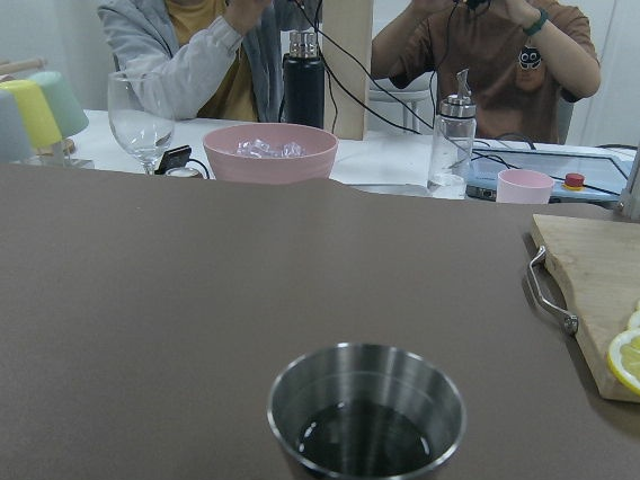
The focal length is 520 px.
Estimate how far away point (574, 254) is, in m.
0.43
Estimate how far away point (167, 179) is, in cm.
58.1
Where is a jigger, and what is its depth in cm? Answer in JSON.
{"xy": [366, 419], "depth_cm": 14.8}
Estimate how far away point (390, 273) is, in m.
0.42
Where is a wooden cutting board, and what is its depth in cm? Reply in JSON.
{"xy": [604, 264], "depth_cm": 41.3}
